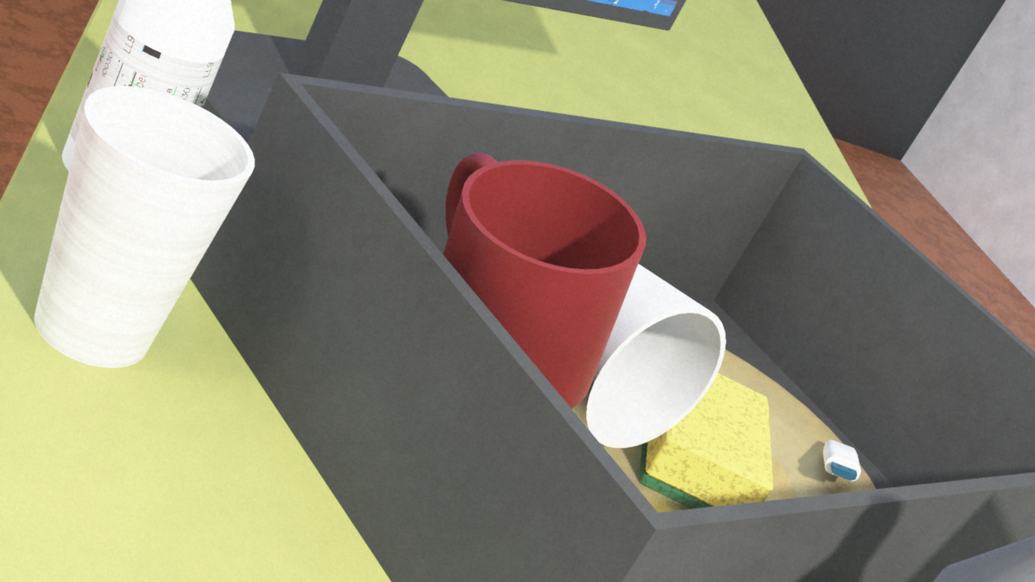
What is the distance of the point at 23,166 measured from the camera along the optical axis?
787mm

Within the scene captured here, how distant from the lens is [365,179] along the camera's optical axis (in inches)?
26.34

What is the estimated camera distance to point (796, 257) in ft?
3.23

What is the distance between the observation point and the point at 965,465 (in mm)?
893

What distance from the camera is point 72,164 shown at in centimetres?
64.7

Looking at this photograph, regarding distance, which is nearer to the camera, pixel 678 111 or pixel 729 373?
pixel 729 373

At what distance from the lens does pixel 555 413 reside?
580mm

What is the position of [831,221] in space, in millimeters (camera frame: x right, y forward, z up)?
(195, 965, 43)

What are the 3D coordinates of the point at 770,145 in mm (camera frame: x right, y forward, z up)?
(156, 965, 90)

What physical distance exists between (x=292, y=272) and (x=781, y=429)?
33.0 centimetres

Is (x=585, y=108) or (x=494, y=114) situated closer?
(x=494, y=114)

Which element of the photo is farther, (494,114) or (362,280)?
(494,114)

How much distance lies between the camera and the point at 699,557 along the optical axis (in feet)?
1.89

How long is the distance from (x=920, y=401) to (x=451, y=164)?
31.9 cm

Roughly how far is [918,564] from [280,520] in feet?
0.94

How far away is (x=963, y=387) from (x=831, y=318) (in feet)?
0.33

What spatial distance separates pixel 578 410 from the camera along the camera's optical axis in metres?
0.75
